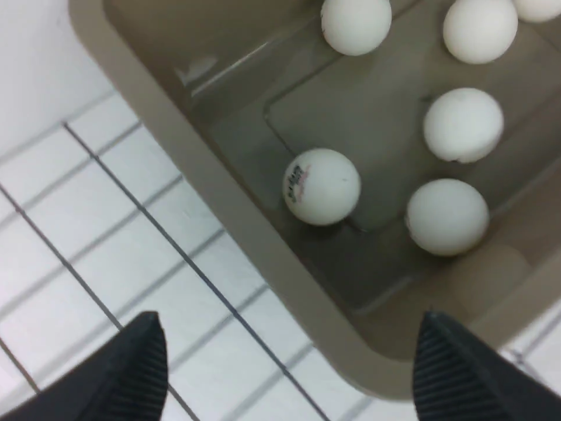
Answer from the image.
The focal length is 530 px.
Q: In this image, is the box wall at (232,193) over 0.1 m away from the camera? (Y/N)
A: Y
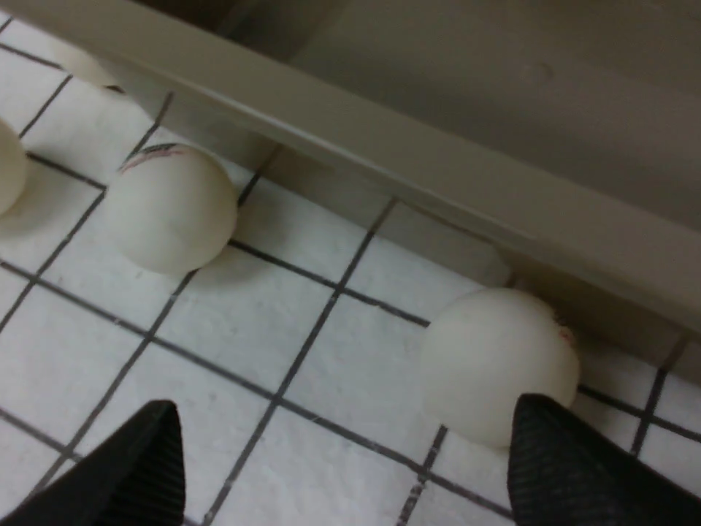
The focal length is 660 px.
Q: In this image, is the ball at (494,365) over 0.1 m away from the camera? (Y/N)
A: Y
